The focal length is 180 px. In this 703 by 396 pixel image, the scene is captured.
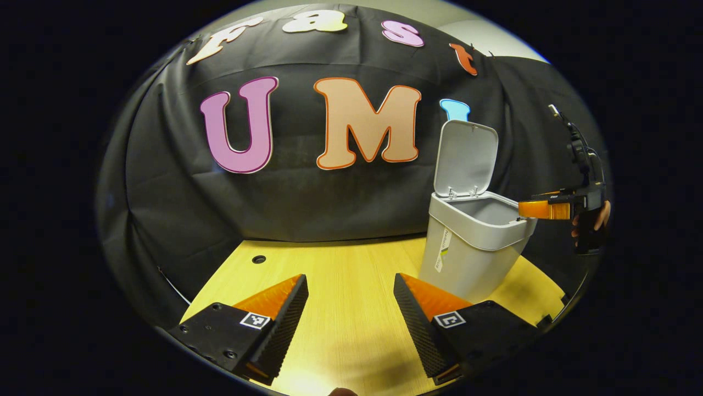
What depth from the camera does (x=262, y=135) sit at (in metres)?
0.366

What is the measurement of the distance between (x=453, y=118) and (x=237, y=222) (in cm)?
86.7

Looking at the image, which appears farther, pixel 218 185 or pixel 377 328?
pixel 218 185

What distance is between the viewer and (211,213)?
0.452m

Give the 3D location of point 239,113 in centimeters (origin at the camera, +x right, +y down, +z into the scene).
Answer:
(-30.1, -27.0, 34.6)

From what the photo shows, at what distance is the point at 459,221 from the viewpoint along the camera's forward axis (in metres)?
0.248

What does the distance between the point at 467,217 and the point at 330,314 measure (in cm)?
34.5

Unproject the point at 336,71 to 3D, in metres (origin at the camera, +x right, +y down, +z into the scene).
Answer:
(-0.039, -0.417, 0.366)

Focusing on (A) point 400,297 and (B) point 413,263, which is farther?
(B) point 413,263

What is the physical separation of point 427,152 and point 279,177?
1.530ft

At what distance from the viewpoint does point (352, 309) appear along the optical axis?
1.049ft

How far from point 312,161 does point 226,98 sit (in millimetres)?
347

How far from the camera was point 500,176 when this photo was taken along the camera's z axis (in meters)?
0.580

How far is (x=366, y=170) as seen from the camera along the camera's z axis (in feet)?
1.654

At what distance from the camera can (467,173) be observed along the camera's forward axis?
0.346 meters

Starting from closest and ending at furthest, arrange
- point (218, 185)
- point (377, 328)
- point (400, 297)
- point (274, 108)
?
point (400, 297), point (377, 328), point (274, 108), point (218, 185)

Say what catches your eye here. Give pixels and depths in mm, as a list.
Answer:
- white garbage bin [467, 258]: 234 mm
- pale wooden table [340, 308]: 326 mm

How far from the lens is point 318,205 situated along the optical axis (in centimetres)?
51.8
